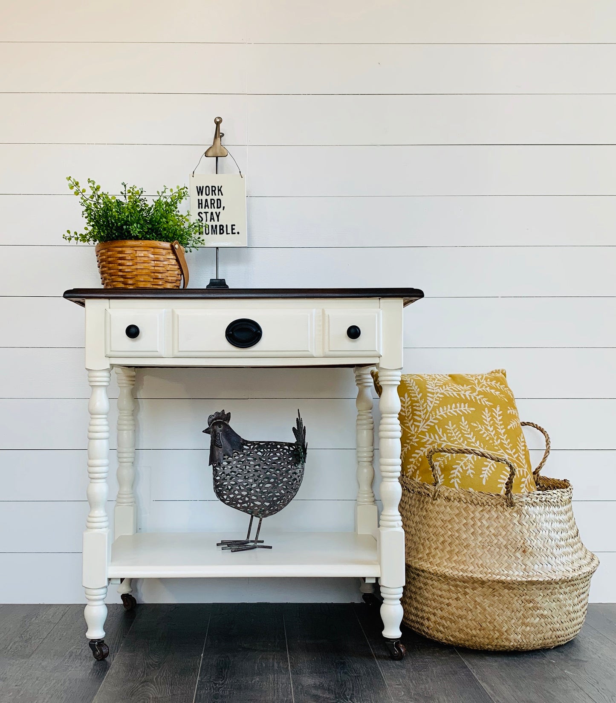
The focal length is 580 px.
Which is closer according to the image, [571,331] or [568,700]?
[568,700]

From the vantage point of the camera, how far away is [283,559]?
1335 millimetres

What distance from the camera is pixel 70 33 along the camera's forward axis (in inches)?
65.9

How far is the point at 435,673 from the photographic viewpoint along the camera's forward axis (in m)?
1.22

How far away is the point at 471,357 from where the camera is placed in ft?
5.56

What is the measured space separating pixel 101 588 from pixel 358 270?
3.42 ft

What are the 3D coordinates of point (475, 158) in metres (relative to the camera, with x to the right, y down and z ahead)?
(0.49, -0.56, 1.70)

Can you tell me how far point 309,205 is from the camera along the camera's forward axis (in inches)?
66.1

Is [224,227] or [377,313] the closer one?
[377,313]

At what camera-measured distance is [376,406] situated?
169cm

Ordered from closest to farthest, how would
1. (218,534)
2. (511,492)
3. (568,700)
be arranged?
(568,700) → (511,492) → (218,534)

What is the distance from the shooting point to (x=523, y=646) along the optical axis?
1300 millimetres

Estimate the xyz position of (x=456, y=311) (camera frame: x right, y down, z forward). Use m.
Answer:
(0.43, -0.12, 1.69)

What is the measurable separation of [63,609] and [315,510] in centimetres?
74

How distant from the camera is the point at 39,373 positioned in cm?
165

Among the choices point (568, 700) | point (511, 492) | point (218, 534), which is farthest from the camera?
point (218, 534)

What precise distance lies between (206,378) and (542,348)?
0.98 m

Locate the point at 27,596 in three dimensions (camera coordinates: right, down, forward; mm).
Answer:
(-785, 684, 1629)

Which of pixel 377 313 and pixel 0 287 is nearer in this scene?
pixel 377 313

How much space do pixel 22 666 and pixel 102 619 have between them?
0.19m

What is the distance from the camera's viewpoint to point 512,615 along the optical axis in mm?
1283

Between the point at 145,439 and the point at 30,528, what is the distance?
0.41 m

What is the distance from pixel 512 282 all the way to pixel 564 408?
15.5 inches
